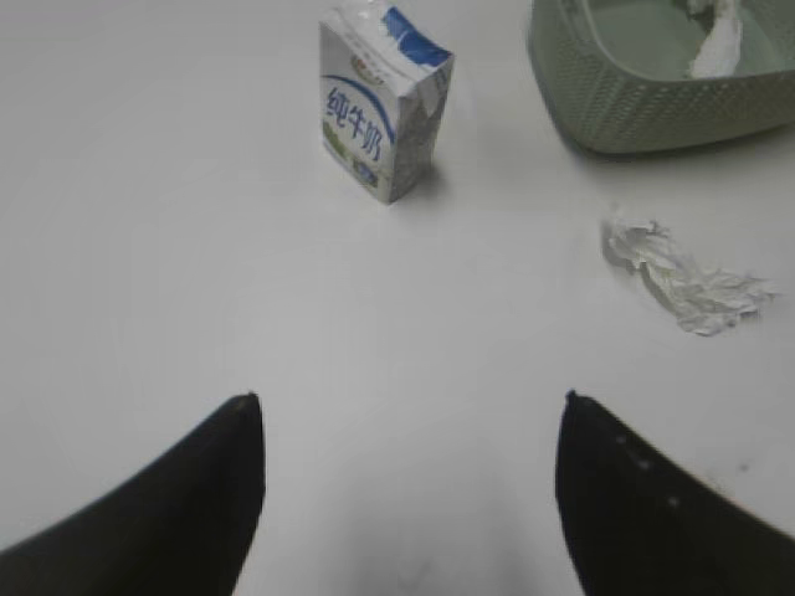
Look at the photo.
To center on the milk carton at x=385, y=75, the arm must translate left.
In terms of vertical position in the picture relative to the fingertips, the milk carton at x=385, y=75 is further up.
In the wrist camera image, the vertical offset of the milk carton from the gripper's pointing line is 6.2 cm up.
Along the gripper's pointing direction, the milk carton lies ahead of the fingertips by 21.8 cm.
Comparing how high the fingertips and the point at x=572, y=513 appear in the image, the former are higher.
